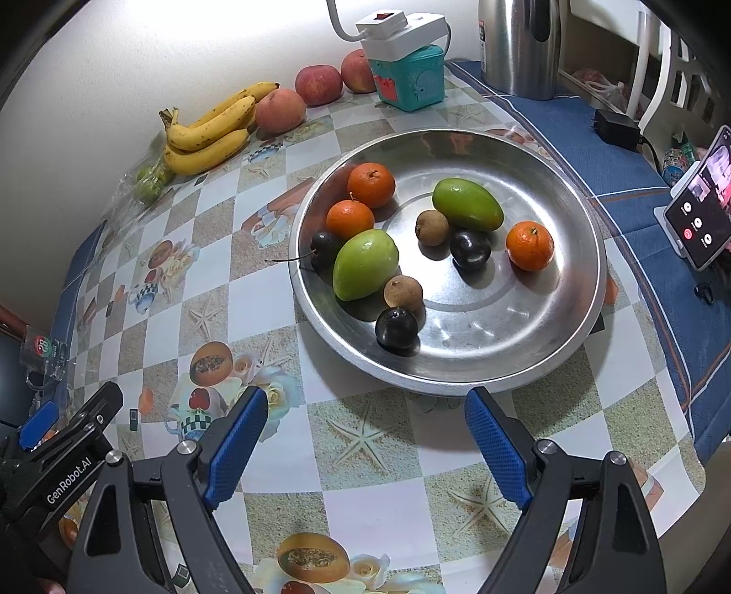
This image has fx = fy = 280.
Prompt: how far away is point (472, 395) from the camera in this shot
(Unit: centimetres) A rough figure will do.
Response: 10

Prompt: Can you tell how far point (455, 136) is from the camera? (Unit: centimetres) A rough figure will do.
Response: 21

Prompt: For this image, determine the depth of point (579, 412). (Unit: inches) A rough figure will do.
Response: 5

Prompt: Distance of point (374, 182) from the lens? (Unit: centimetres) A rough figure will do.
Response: 21

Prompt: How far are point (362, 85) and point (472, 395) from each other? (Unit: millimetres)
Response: 436

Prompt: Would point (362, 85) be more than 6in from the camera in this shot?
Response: Yes

